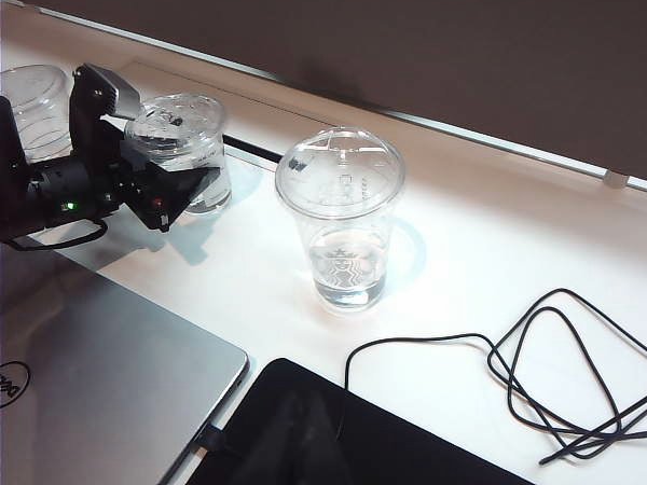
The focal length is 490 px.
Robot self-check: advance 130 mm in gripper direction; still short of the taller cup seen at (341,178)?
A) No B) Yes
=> B) Yes
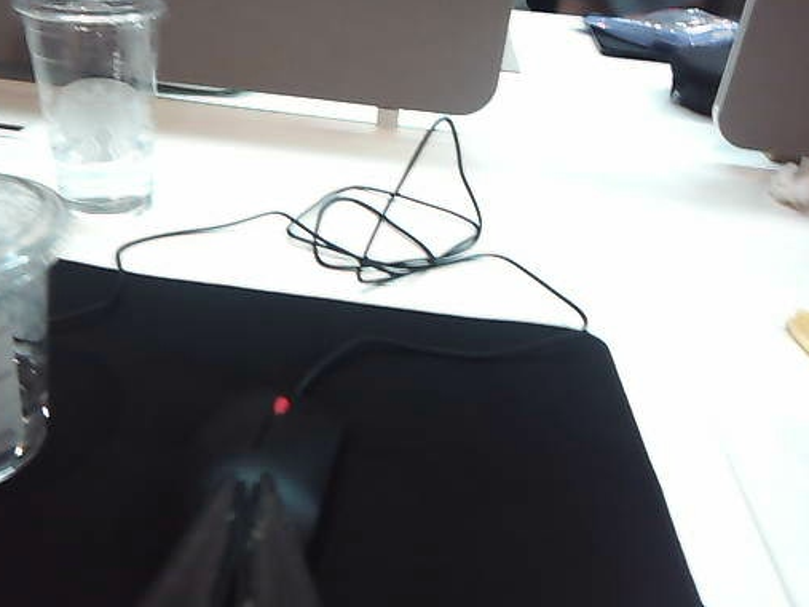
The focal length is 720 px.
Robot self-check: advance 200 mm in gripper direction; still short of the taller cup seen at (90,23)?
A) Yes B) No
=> A) Yes
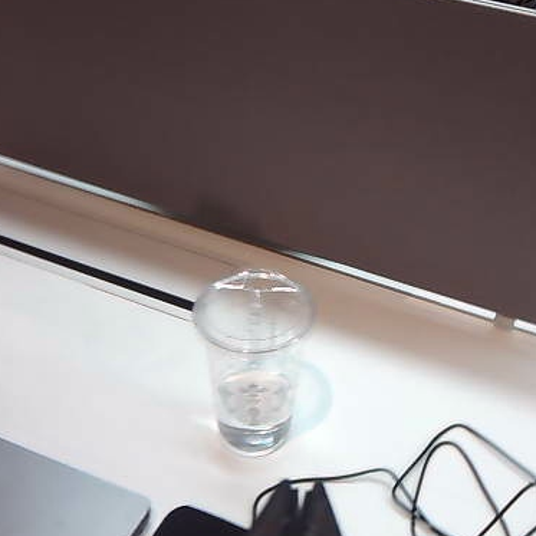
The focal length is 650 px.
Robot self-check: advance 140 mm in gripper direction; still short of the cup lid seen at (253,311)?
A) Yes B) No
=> A) Yes
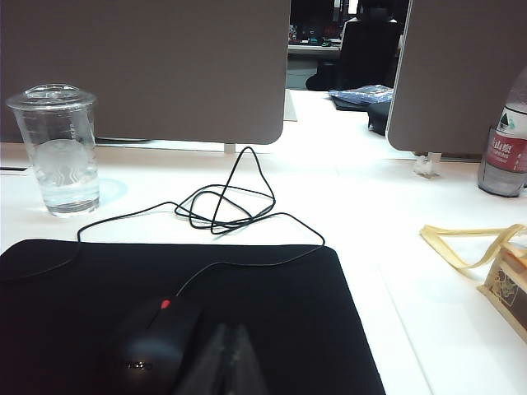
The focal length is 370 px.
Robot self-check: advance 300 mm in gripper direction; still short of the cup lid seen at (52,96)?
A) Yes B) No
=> A) Yes
